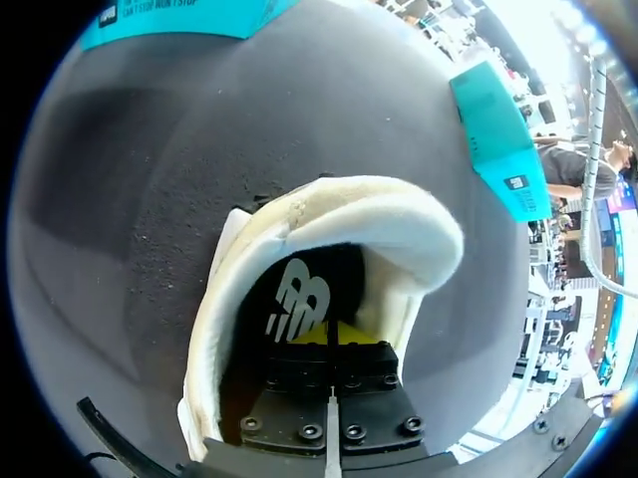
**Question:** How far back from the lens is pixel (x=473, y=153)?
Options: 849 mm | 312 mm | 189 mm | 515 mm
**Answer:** 312 mm

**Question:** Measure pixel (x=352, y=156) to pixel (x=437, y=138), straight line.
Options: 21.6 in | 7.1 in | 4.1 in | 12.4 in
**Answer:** 7.1 in

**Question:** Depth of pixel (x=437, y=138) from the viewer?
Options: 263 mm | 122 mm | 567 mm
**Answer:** 263 mm

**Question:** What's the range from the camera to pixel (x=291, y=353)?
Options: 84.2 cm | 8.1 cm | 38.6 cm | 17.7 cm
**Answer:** 8.1 cm

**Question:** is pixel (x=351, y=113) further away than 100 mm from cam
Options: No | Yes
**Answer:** Yes

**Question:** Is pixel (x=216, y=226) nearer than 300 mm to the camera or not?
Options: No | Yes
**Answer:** Yes

